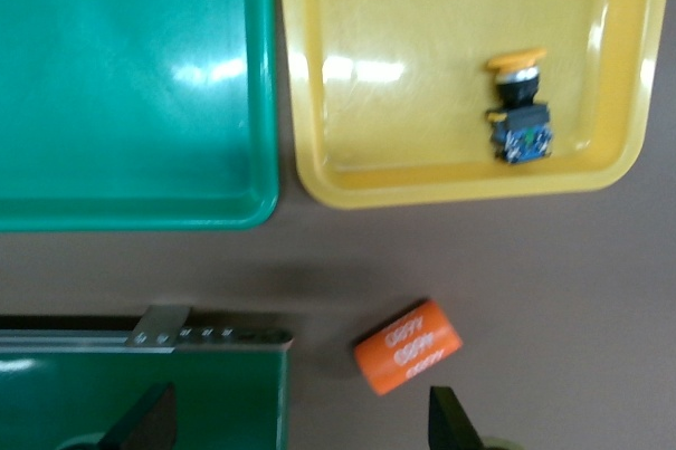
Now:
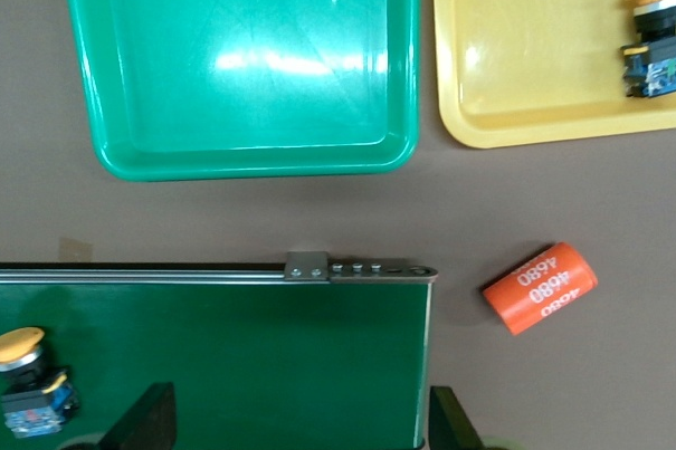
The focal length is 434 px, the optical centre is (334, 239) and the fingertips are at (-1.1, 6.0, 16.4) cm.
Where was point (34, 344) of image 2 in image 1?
out of view
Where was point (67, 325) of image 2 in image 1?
out of view
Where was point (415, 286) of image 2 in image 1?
[266, 354]
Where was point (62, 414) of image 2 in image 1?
out of view
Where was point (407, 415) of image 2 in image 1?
out of view
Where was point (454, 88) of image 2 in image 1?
[314, 147]
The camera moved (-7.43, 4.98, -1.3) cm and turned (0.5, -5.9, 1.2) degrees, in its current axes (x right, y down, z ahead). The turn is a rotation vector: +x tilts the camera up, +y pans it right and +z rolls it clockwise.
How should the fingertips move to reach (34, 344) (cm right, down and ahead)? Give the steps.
Same point in image 1: out of view, so can't triangulate
Estimated depth ~ 32.1 cm
Right of the camera ~ -22.5 cm
Down from the camera ~ 7.9 cm
Offset = (right, down, depth) - fingertips = (-22.5, 7.9, 32.1) - (-1.1, 6.0, 16.4) = (-21.4, 1.9, 15.7) cm
Between the fingers? no
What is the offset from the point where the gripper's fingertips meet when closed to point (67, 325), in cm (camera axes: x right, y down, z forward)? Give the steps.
Same point in image 1: out of view, so can't triangulate
Estimated depth ~ 32.7 cm
Right of the camera ~ -20.4 cm
Down from the camera ~ 6.6 cm
Offset = (right, down, depth) - fingertips = (-20.4, 6.6, 32.7) - (-1.1, 6.0, 16.4) = (-19.3, 0.6, 16.3) cm
Between the fingers? no
